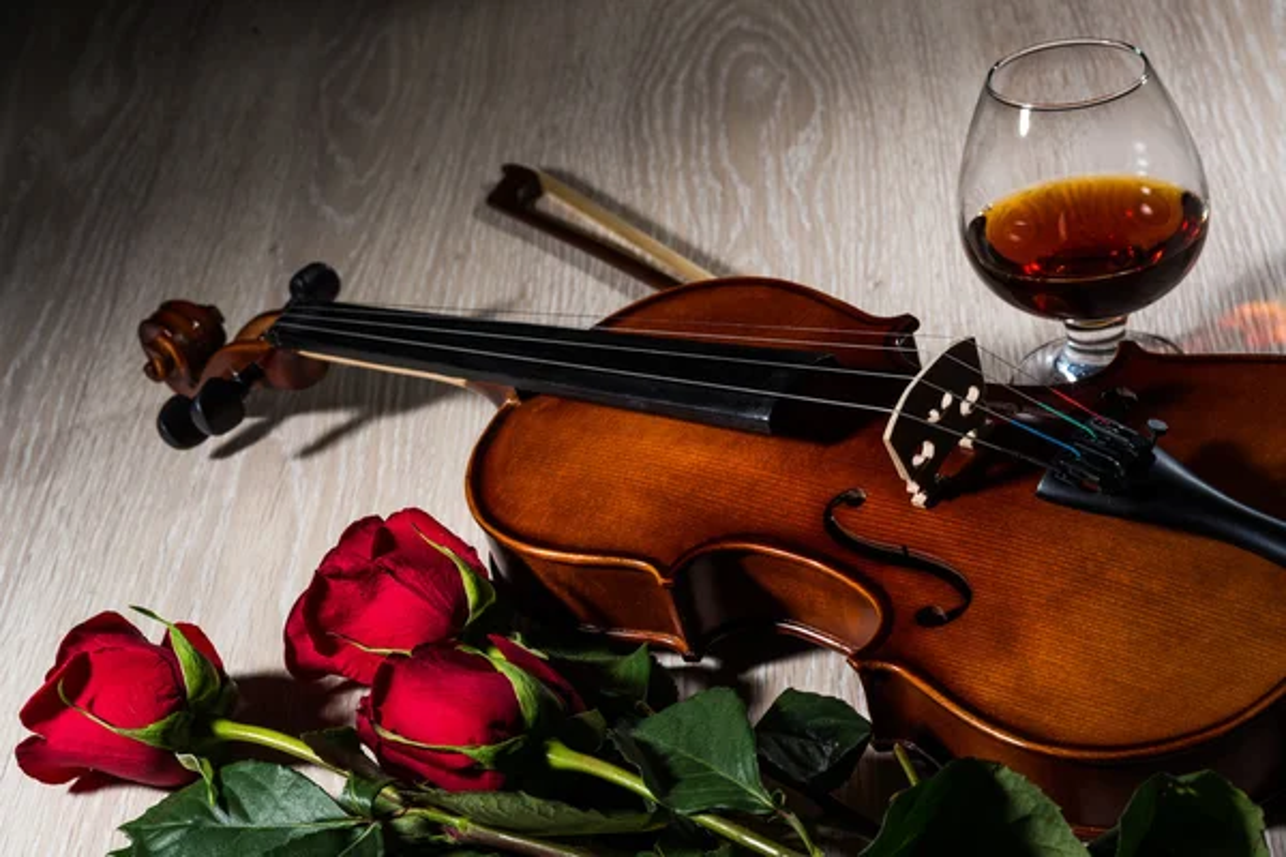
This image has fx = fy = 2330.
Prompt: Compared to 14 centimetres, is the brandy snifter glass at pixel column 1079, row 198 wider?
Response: No.

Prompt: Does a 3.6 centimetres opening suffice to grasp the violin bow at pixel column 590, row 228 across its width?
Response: Yes.

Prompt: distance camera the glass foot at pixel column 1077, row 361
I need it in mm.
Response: 835 millimetres.

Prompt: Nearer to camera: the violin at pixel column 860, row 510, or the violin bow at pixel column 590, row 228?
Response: The violin.

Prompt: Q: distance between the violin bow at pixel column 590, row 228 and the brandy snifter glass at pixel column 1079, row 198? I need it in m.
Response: 0.305 metres.

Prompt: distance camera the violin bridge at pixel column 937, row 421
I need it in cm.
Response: 74.6 centimetres.

